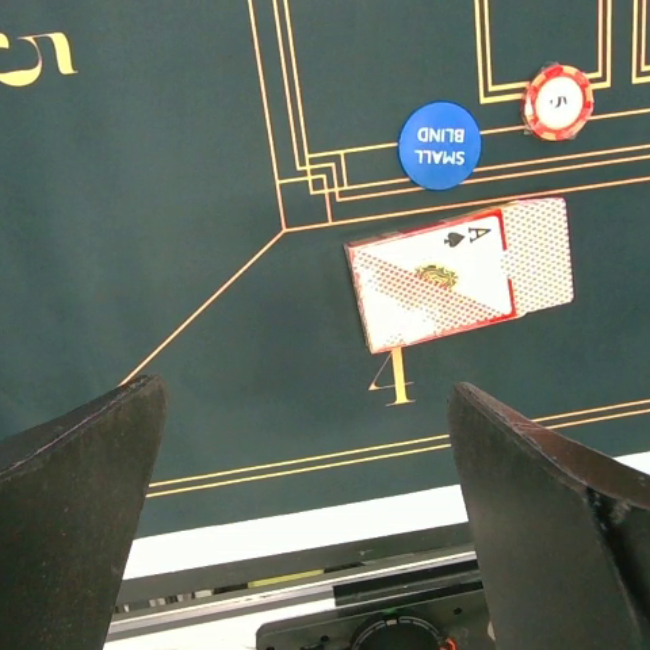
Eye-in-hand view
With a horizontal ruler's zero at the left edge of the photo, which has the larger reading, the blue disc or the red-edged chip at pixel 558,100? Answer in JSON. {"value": "the red-edged chip"}
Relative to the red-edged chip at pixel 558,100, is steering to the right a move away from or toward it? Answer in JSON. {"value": "toward"}
